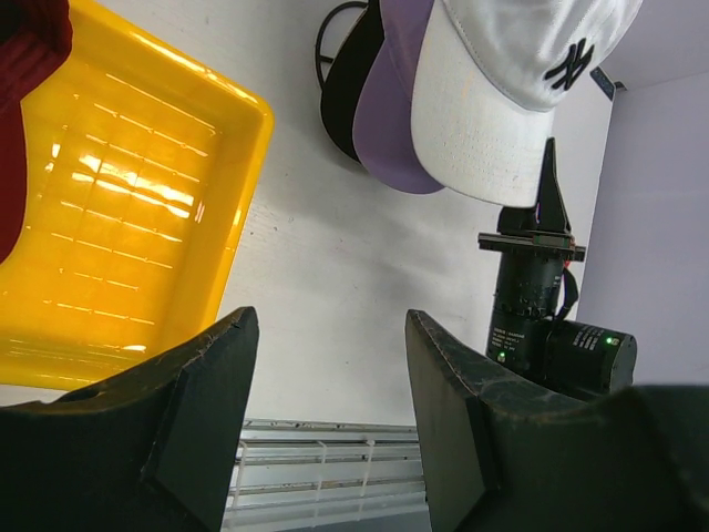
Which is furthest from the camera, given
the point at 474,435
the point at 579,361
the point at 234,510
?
the point at 234,510

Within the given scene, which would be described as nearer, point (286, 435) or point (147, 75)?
point (147, 75)

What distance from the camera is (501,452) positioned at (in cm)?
5.8

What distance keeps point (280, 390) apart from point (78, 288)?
213 mm

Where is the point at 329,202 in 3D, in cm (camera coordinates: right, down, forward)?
(-1.8, -7.3, 47.1)

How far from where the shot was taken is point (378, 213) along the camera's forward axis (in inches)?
20.23

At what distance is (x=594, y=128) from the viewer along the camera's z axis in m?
0.835

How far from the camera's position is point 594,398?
1.180ft

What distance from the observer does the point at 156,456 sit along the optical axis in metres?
0.073

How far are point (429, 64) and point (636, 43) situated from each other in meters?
0.732

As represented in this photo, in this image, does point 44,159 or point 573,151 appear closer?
point 44,159

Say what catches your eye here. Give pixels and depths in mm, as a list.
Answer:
- black hat (345,78): 388 mm

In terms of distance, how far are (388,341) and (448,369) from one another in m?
0.454

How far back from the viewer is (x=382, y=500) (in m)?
0.554

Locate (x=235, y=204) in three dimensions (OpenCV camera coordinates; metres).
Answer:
(-0.088, -0.053, 0.347)

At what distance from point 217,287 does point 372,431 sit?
0.301 meters

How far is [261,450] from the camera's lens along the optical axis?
0.444 m

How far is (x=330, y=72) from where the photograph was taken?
1.311 ft
